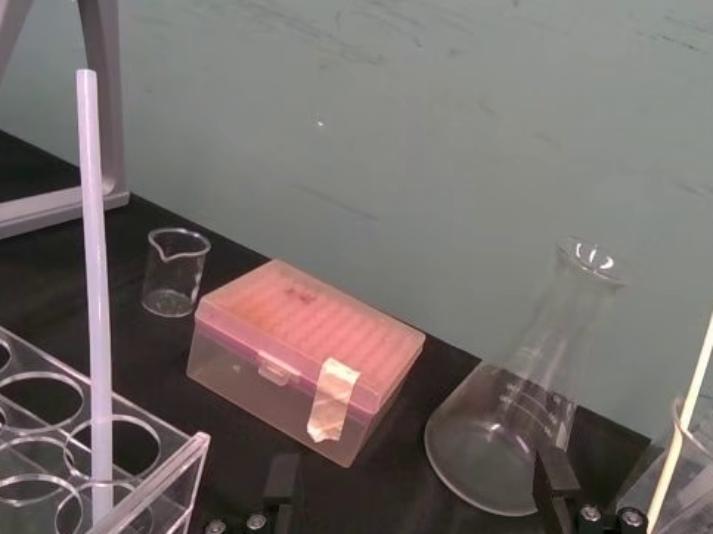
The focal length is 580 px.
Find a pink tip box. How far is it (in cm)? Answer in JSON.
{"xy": [301, 354], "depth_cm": 31.2}
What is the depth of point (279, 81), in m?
0.735
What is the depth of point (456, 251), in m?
0.728
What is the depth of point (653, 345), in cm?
68.3
